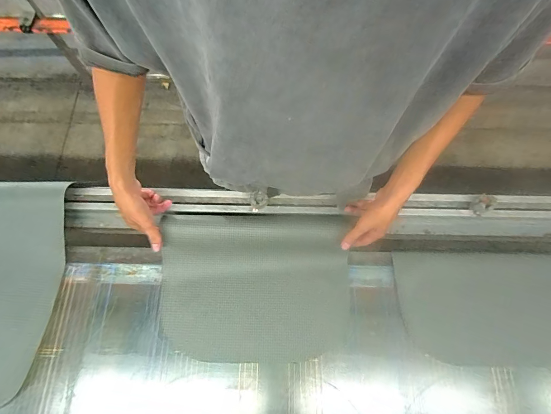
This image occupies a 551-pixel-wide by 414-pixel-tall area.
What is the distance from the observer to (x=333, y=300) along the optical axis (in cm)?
60.3

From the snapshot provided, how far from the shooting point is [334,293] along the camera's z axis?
606 mm

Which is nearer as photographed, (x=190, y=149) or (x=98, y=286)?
(x=98, y=286)

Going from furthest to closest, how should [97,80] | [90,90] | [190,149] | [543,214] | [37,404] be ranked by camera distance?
[90,90], [190,149], [543,214], [37,404], [97,80]

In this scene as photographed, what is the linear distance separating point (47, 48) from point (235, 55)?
2.042 metres

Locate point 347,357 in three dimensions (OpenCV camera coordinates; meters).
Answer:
(0.141, 0.295, 0.572)

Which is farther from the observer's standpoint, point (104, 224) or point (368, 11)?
point (104, 224)

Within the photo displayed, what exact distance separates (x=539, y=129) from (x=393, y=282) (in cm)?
167.1

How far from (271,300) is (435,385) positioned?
0.354 meters

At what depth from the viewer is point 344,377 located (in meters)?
0.560

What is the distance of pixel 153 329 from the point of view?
0.578 metres

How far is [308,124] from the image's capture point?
37.0 centimetres

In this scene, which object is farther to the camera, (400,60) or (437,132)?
(437,132)

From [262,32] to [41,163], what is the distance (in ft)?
5.567

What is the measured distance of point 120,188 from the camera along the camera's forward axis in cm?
48.5

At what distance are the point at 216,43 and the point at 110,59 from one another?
176 millimetres

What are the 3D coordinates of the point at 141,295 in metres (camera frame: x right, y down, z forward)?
(-0.275, 0.182, 0.597)

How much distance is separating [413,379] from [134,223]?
611mm

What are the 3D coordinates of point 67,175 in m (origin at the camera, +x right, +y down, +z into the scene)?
(-1.047, -0.158, 1.466)

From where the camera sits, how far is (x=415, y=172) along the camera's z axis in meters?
0.461

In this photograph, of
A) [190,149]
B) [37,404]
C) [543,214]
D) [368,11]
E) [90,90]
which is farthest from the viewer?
[90,90]

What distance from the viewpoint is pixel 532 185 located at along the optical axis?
1.525 m

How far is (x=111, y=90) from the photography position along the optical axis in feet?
1.410
